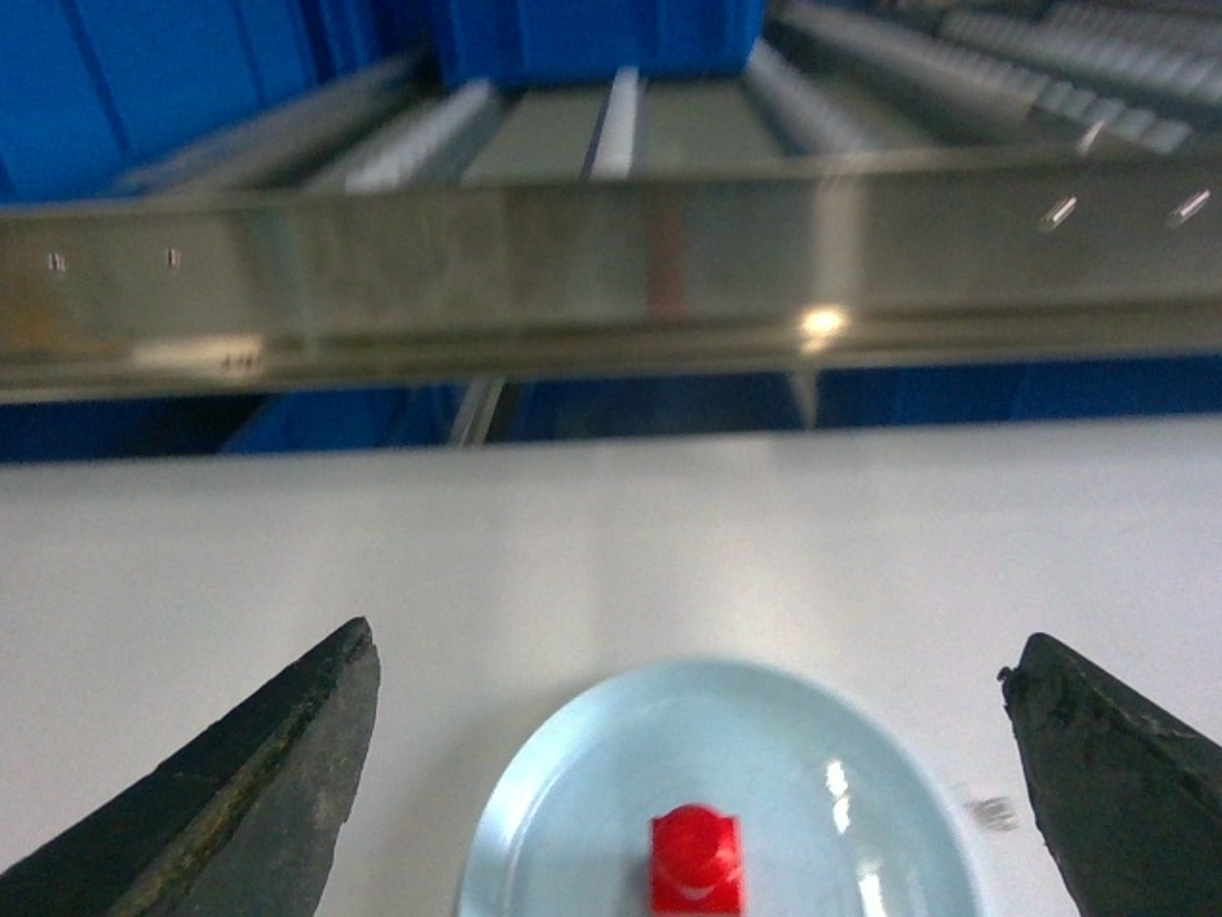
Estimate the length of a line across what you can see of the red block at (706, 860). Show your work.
True size ~ 3.2 cm
Endpoints: (650, 860), (741, 860)
Size in pixels = 741 - 650 = 91 px
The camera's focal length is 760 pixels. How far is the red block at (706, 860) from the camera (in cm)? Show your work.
Distance = focal length * true size / size in pixels = 760 * 3.2 / 91 = 26.7 cm
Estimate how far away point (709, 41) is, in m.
0.764
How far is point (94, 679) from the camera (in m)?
0.376
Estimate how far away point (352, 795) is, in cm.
9.3
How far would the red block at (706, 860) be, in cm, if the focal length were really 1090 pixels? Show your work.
Distance = focal length * true size / size in pixels = 1090 * 3.2 / 91 = 38.3 cm
